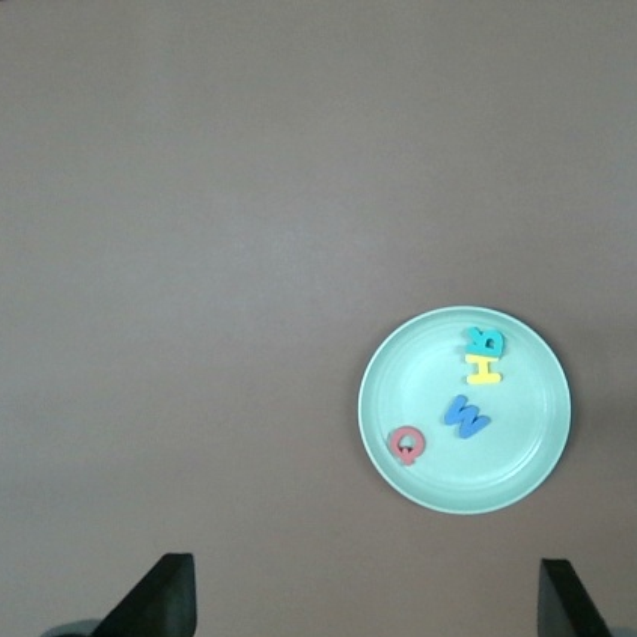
The side of the gripper that the mint plate at (523, 452) is on is the right.
Looking down the gripper's axis, the fingertips are behind the mint plate at (523, 452) by 15.6 in.
